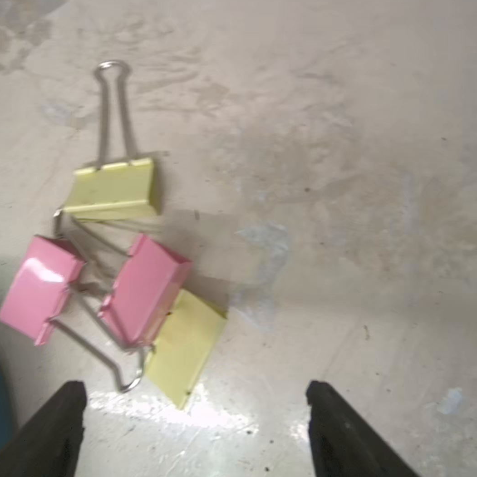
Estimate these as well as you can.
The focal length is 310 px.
best vertical move in the frame to get away from the yellow binder clip at <115, 192>: down
Given the location of the pink clip at <39, 292>, the move that brings the yellow binder clip at <115, 192> there in camera terms is 0.04 metres left, 0.05 metres down and 0.00 metres back.
